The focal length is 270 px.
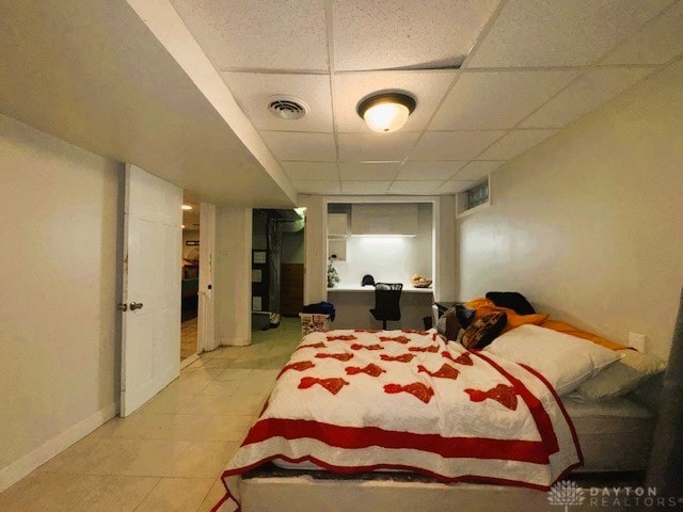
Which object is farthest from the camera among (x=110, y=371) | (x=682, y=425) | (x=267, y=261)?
(x=267, y=261)

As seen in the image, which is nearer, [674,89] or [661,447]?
[661,447]

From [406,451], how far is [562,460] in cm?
82

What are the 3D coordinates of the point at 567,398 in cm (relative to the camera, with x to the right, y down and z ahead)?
(132, 83, 157)

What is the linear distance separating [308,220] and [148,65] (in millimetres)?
3317

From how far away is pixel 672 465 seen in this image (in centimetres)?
113

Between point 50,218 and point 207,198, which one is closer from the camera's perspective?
point 50,218

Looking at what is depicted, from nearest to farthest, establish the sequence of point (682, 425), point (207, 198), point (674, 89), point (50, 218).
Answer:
point (682, 425), point (674, 89), point (50, 218), point (207, 198)

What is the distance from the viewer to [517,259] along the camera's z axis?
280cm

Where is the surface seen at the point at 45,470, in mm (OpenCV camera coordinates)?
(-1934, 1405, 1765)

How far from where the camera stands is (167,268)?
118 inches

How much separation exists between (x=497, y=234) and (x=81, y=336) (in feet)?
13.5

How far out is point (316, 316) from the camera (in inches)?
159

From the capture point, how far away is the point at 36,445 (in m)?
1.80

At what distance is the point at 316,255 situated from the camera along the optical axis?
14.9 ft

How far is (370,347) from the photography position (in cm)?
242

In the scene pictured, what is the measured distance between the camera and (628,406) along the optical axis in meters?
1.52

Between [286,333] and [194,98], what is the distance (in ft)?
14.7

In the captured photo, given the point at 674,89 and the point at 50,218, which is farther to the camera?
the point at 50,218

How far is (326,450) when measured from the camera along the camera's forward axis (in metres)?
1.38

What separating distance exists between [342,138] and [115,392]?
9.97 ft

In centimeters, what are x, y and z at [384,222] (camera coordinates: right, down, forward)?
(81, -63, 509)

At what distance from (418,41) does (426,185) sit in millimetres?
2671
